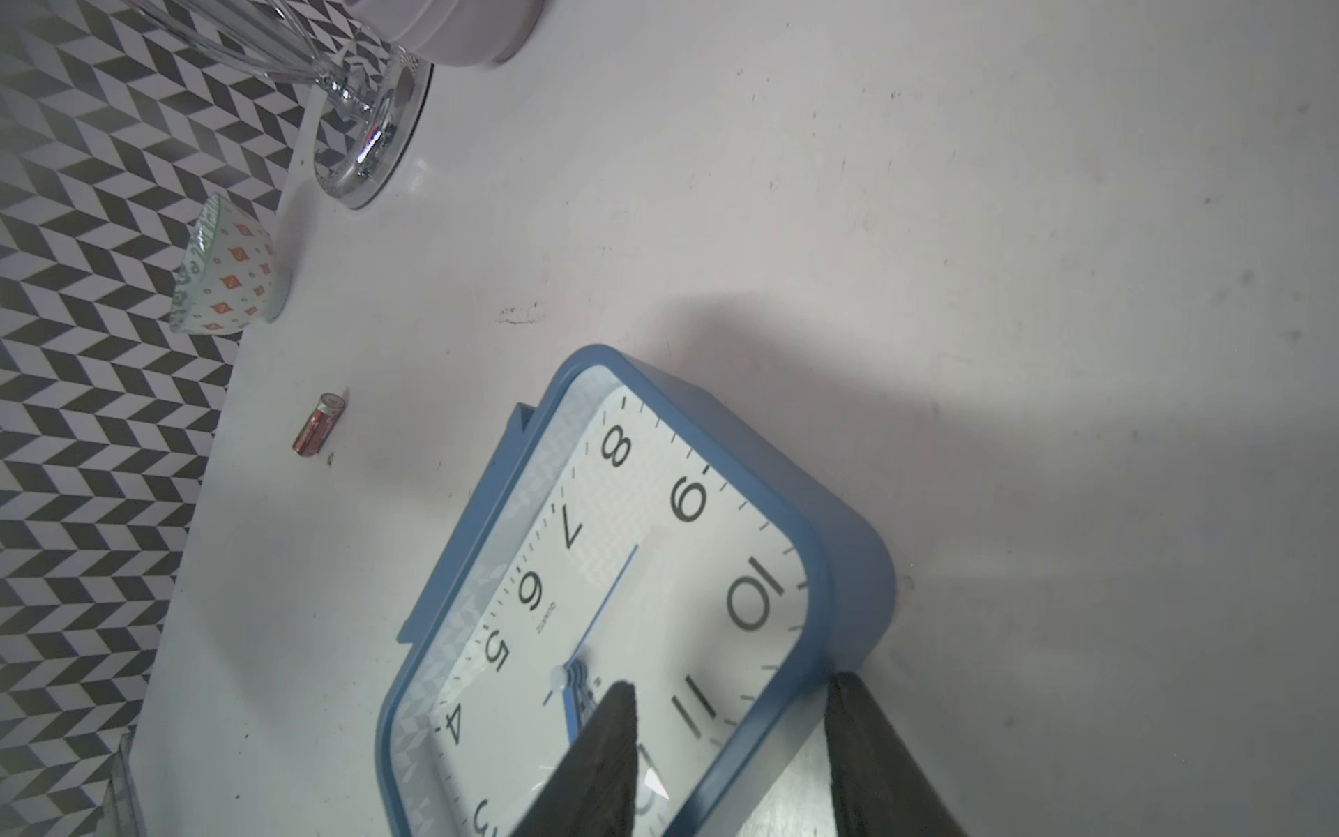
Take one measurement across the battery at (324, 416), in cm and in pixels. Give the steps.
Actual size ≈ 4.7 cm
Edges: (301, 455), (337, 395)
Size in the image = √((337 - 301)² + (455 - 395)²) = 70 px
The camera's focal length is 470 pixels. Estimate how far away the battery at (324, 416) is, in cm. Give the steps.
Depth = focal length · actual size / size in the image = 470 · 4.7 / 70 = 31.6 cm
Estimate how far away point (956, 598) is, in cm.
10.1
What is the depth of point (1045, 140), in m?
0.109
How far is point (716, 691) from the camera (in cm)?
11.0
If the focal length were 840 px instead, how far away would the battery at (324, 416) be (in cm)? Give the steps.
Depth = focal length · actual size / size in the image = 840 · 4.7 / 70 = 56.4 cm
